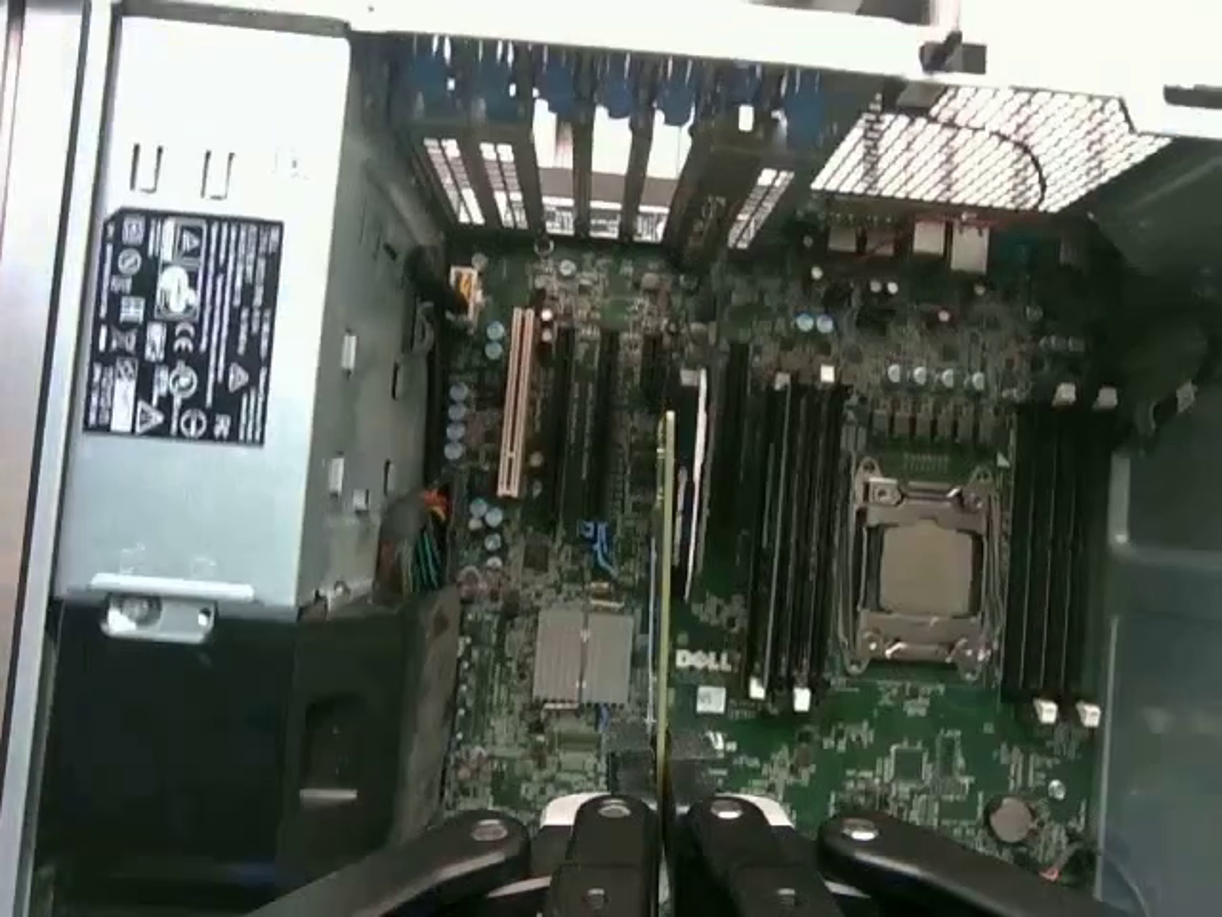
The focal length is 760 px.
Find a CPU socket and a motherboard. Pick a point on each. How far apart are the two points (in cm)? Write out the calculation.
CPU socket: at (923, 602), depth ≈ 35.5 cm
Motherboard: at (745, 497), depth ≈ 36.1 cm
Difference in the image plane ≈ 9.7 cm
Depth difference = 36.1 - 35.5 = 0.6 cm
Total distance = sqrt(difference in the image plane^2 + depth difference^2) = sqrt(9.7^2 + 0.6^2) = 9.7 cm
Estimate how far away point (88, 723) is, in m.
0.204
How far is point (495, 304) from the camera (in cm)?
36.2
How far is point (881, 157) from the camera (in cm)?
27.3
